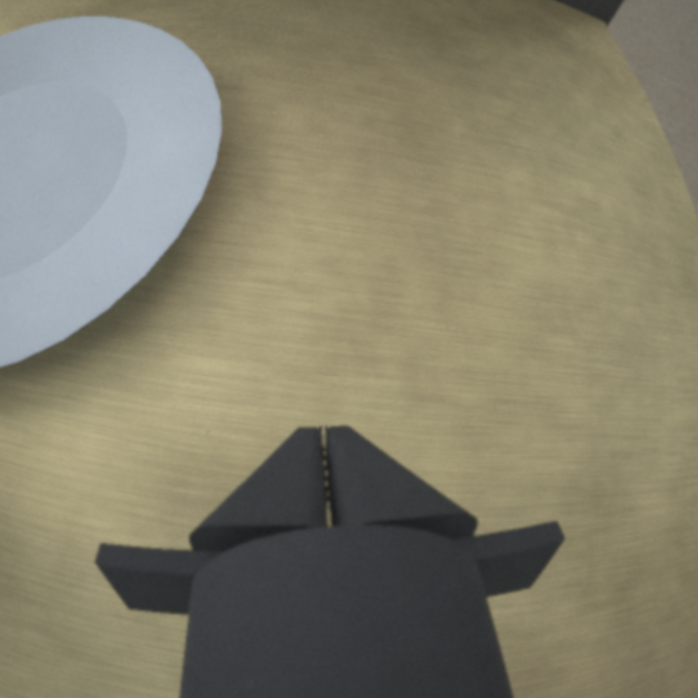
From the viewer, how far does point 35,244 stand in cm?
19.6

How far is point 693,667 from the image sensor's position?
19.6cm

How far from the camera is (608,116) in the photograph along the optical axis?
327 millimetres

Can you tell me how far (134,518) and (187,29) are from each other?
32.3 cm

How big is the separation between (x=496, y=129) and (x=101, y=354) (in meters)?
0.28

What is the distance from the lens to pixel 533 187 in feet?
0.90

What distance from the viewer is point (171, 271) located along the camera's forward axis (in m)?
0.21

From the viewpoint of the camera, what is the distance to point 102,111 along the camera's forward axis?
0.749 feet

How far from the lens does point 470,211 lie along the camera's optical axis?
25.7 cm

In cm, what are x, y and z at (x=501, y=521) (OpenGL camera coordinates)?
(7.4, -8.3, -20.6)

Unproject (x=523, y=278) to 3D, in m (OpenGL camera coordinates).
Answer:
(0.100, 0.039, -0.250)

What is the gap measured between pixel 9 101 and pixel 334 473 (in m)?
0.32

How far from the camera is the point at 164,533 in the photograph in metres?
0.18

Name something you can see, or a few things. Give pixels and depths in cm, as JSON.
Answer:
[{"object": "plate", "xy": [24, 192], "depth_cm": 20.3}]

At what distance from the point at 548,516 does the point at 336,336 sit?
14.1cm
